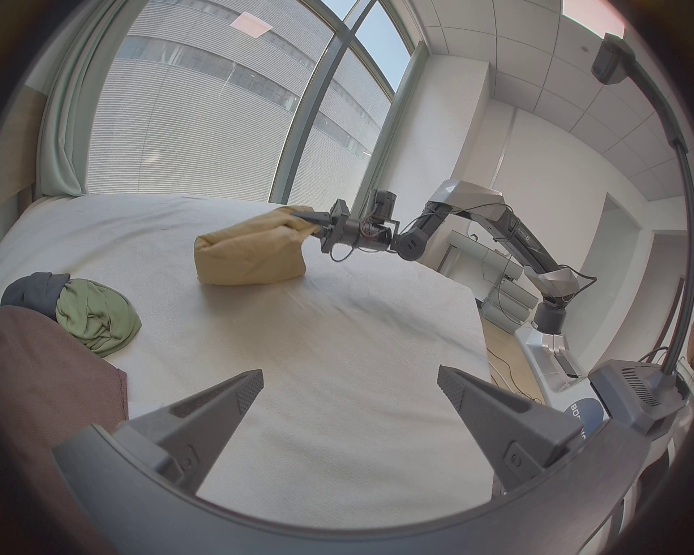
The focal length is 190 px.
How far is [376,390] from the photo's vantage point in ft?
0.770

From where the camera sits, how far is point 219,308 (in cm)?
25.4

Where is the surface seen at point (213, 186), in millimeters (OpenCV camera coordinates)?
(-873, -599, 995)

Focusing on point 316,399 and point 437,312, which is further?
point 437,312

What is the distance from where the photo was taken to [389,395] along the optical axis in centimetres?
23.3

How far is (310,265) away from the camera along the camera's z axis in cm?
51.2

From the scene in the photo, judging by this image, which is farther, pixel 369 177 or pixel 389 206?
pixel 369 177

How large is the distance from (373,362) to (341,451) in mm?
149

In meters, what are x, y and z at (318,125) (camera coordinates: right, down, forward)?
(-0.233, -1.246, 1.259)

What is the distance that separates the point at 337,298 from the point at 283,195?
1256mm

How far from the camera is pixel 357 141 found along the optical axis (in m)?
1.666

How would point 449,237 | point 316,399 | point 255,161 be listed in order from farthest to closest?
1. point 449,237
2. point 255,161
3. point 316,399

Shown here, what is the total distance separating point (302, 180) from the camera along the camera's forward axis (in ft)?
4.837

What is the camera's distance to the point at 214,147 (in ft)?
2.820

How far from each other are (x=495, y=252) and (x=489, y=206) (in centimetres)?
219.9

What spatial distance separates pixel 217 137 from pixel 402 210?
1841 mm

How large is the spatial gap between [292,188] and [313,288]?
1.333m

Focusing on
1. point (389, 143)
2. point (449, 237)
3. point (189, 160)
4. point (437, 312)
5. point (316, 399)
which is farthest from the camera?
point (449, 237)

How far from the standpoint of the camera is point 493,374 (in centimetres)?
109.4

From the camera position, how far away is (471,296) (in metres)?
0.935

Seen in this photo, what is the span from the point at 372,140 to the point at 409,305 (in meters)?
2.075

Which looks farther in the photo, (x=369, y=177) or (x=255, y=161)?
(x=369, y=177)

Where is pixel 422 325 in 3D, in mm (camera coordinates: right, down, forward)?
(190, 119, 442)
